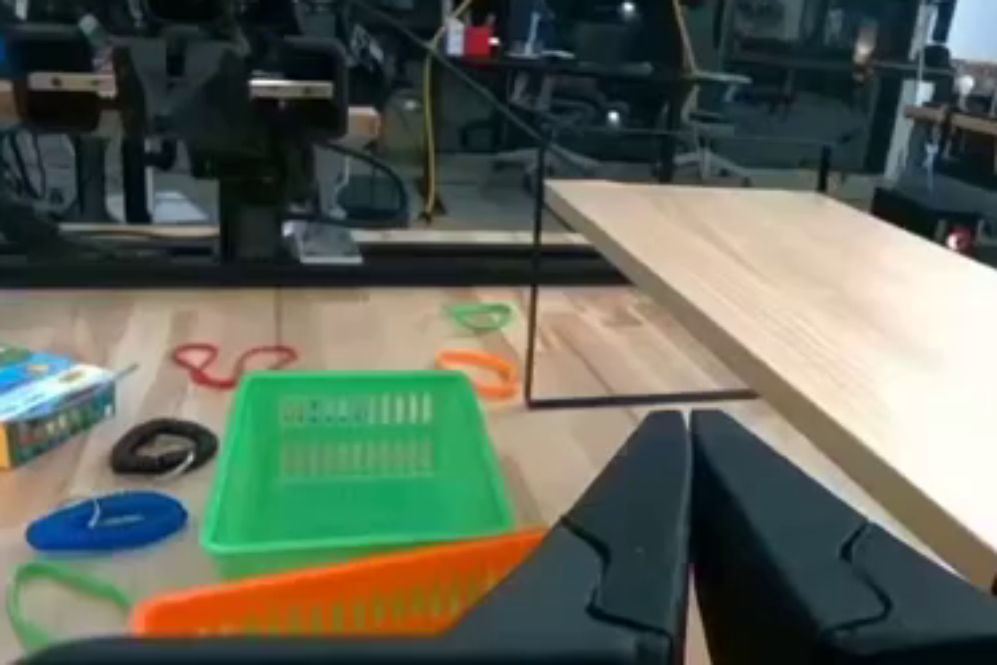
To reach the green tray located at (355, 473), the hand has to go left.
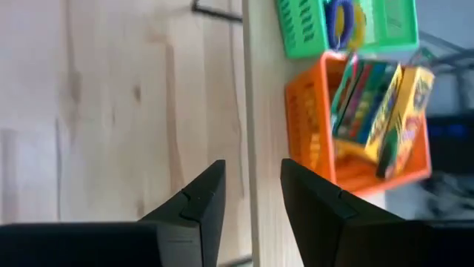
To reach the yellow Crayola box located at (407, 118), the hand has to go right.
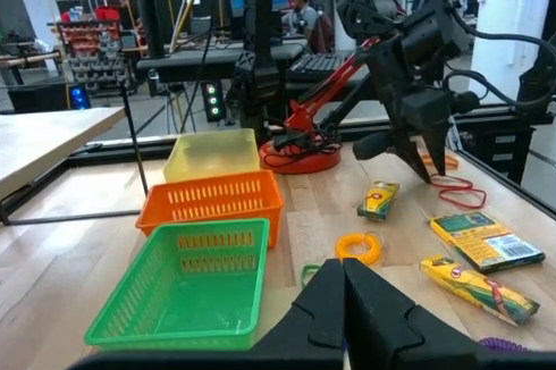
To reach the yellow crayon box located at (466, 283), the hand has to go right.
